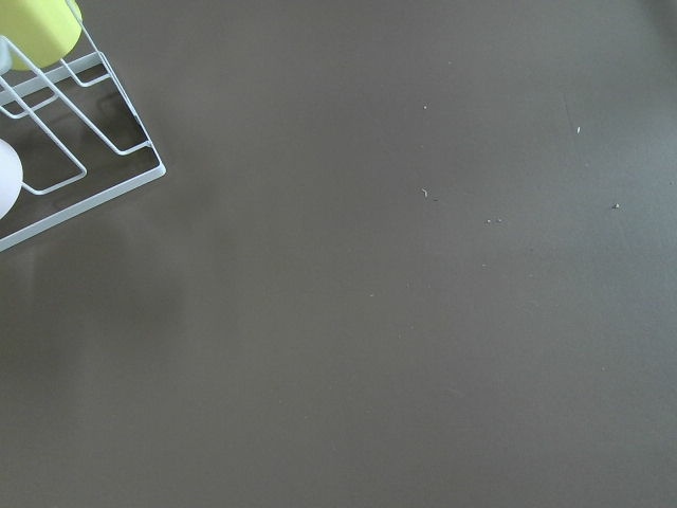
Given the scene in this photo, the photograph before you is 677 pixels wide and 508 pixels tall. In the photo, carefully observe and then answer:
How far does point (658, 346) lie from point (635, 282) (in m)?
0.056

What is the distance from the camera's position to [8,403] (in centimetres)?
36.0

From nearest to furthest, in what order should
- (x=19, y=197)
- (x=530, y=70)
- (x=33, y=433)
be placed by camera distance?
(x=33, y=433) < (x=19, y=197) < (x=530, y=70)

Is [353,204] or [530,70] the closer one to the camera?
[353,204]

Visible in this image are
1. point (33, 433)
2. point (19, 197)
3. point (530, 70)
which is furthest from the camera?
point (530, 70)

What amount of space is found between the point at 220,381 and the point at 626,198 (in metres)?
0.389

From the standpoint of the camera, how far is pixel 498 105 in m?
0.466

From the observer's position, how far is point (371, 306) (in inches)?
15.79

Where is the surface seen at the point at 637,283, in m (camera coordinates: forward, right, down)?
(0.424, 0.257, 0.023)

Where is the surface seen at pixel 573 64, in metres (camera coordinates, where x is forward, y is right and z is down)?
(0.486, 0.233, -0.191)

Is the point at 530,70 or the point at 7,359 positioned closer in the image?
the point at 7,359

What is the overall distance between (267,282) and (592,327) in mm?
273

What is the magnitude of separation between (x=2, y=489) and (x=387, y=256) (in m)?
0.331

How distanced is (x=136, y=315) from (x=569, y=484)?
0.357 metres

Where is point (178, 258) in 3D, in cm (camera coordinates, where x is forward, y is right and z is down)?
(40.1, -13.1, 0.2)

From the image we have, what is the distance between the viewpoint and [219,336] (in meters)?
0.385

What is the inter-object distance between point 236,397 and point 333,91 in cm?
28.3

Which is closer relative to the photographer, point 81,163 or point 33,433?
point 33,433

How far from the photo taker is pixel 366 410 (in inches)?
14.85

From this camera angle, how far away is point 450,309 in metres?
0.405

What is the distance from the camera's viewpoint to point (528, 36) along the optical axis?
49.2 centimetres

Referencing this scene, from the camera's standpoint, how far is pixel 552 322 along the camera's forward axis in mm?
408

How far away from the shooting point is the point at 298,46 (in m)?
0.468
